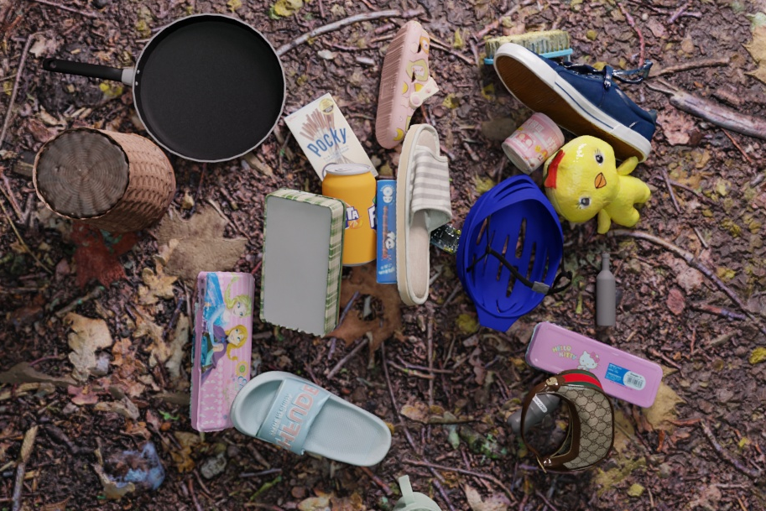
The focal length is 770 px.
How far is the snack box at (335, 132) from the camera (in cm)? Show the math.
Edge pixels: (325, 93), (375, 176)
Actual size across the view ≈ 14.8 cm
Size in pixels = √((375 − 325)² + (176 − 93)²) = 97 px
Distance = focal length × actual size / size in pixels = 770 × 14.8 / 97 = 117.5 cm
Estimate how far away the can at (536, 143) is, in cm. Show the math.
Edge pixels: (512, 163), (555, 123)
Actual size across the view ≈ 9.1 cm
Size in pixels = √((555 − 512)² + (163 − 123)²) = 59 px
Distance = focal length × actual size / size in pixels = 770 × 9.1 / 59 = 118.8 cm
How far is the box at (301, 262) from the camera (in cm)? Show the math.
Edge pixels: (305, 191), (298, 331)
Actual size across the view ≈ 20.3 cm
Size in pixels = √((305 − 298)² + (331 − 191)²) = 140 px
Distance = focal length × actual size / size in pixels = 770 × 20.3 / 140 = 111.7 cm
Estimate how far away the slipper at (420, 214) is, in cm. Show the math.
Edge pixels: (422, 124), (422, 304)
Actual size across the view ≈ 26.6 cm
Size in pixels = 304 − 124 = 180 px
Distance = focal length × actual size / size in pixels = 770 × 26.6 / 180 = 113.8 cm
